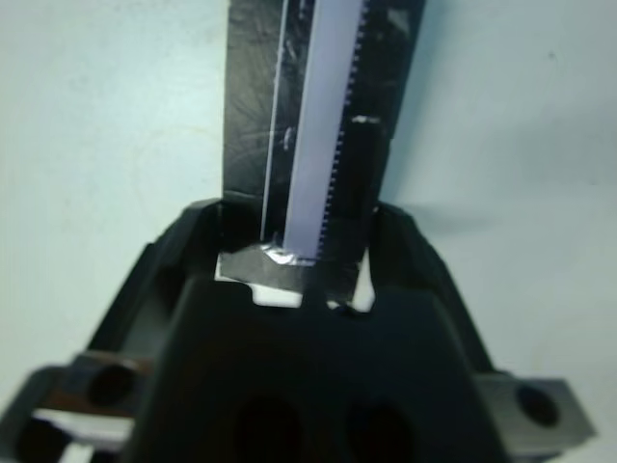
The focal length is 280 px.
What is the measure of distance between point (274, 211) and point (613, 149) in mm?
145

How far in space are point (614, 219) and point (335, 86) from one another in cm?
14.2

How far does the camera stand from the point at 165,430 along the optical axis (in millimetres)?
37

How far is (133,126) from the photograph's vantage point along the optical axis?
137mm

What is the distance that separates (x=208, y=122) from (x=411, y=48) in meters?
0.09

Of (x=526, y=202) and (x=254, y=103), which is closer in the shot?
(x=254, y=103)

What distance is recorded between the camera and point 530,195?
0.13 m

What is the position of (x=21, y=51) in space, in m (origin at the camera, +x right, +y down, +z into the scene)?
(-0.134, -0.090, 0.133)

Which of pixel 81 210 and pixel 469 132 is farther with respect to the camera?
pixel 81 210

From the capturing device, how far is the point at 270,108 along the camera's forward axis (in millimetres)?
95

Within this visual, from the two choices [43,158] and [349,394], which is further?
[43,158]

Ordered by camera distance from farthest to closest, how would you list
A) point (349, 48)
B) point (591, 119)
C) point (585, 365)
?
point (585, 365) → point (591, 119) → point (349, 48)

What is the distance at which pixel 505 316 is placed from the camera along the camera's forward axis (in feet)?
0.48

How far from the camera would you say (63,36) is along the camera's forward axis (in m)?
0.13

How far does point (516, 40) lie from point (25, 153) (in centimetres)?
24.0

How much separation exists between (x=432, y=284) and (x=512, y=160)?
88 millimetres

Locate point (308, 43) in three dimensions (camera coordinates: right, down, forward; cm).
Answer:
(0.4, -5.8, 8.7)

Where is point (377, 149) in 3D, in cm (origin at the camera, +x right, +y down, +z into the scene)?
(2.8, -2.8, 9.4)

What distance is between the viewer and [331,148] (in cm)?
9.6

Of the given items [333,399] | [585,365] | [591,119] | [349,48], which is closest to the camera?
[333,399]

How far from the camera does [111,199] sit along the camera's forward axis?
0.503 feet

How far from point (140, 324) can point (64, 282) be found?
0.16m

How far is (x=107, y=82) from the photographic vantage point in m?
0.13
